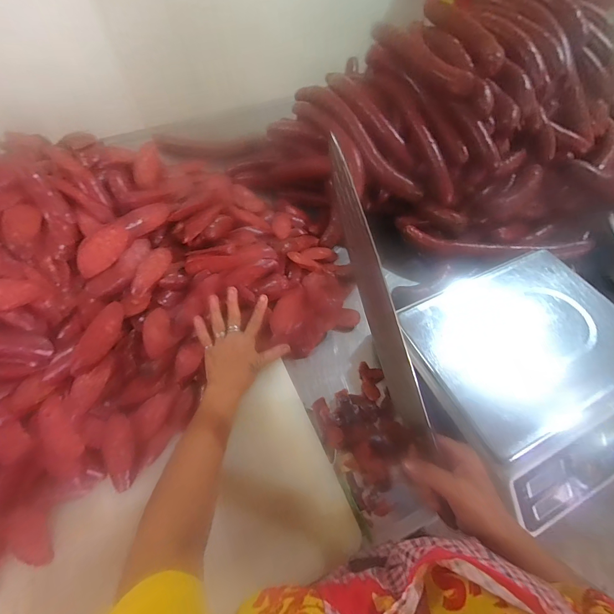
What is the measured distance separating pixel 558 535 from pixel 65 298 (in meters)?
1.924

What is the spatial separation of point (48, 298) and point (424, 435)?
47.3 cm

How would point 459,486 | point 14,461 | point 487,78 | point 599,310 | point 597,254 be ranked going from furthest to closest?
point 597,254 → point 487,78 → point 599,310 → point 14,461 → point 459,486

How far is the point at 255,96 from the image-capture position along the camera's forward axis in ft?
7.339

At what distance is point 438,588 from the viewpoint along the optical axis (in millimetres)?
244

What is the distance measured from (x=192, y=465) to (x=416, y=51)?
774mm

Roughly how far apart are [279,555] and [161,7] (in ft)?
7.809

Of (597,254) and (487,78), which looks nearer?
(487,78)

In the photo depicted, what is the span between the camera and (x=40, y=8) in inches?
63.64

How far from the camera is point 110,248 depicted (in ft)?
1.452

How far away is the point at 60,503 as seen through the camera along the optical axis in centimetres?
40.9

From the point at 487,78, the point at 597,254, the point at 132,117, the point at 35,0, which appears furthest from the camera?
the point at 132,117

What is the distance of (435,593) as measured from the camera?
0.242m

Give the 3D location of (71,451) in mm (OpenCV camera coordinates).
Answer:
(-308, 189, 421)

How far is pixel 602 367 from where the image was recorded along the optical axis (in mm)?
484

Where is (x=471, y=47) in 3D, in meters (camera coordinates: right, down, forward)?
(0.312, -0.491, 0.609)

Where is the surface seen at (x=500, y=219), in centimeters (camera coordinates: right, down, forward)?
(37.3, -17.0, 62.1)

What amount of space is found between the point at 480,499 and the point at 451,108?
628mm

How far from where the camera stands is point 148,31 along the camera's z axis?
1754 mm

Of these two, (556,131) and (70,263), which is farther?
(556,131)

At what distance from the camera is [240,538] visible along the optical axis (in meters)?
0.394

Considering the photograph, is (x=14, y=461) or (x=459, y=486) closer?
(x=459, y=486)

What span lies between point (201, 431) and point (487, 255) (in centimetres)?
57.7
